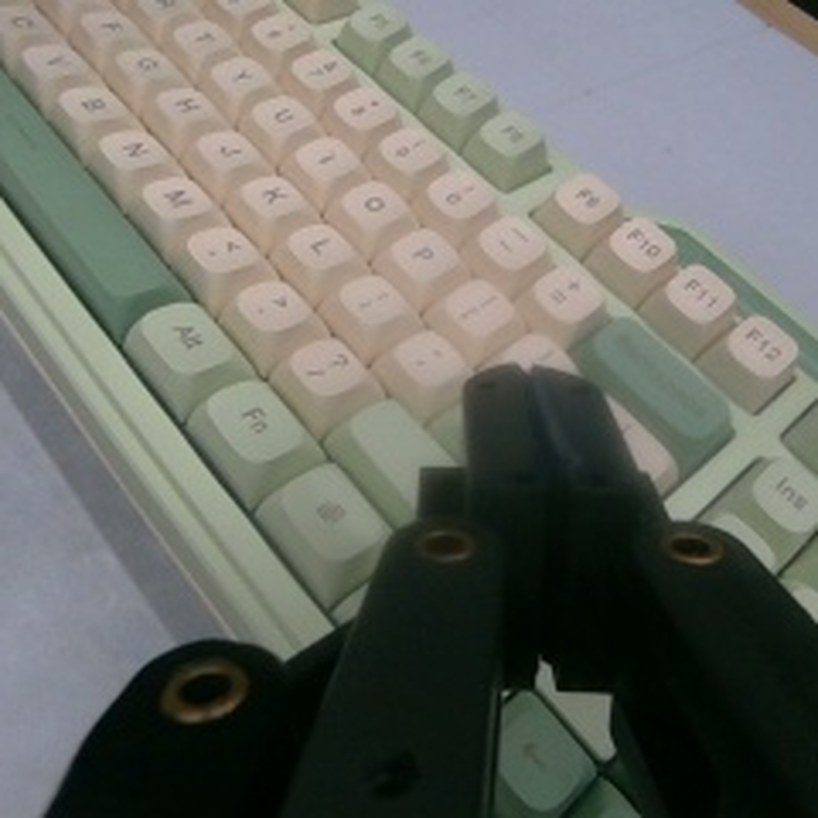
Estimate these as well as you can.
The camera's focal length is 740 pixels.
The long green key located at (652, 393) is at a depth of 0.16 m.
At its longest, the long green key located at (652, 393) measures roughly 0.04 m.
